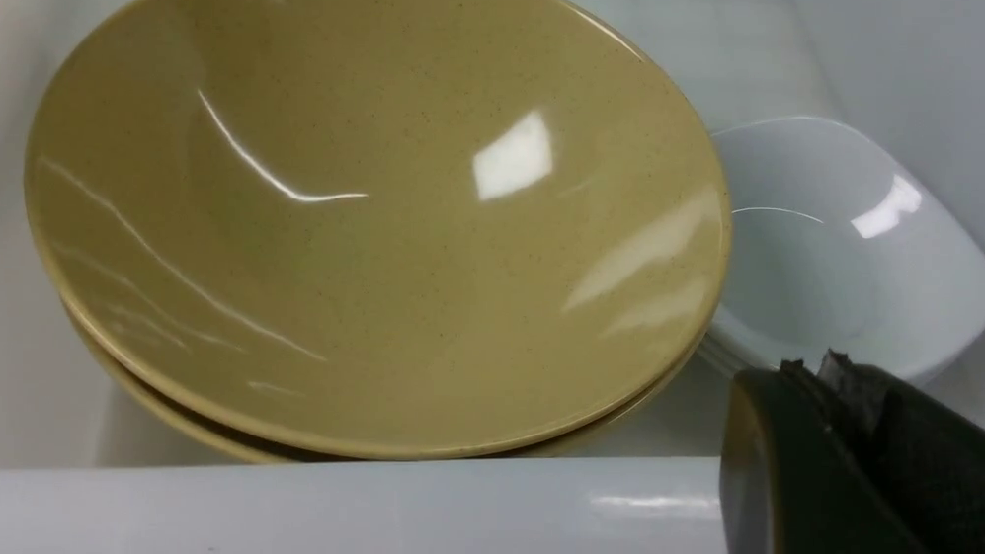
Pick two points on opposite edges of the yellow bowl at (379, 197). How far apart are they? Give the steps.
True size ≈ 20.7 cm
Opposite edges: (26, 186), (729, 221)
Size in the image = √((729 − 26)² + (221 − 186)²) = 704 px
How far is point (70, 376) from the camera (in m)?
0.313
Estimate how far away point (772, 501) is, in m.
0.094
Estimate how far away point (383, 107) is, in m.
0.365
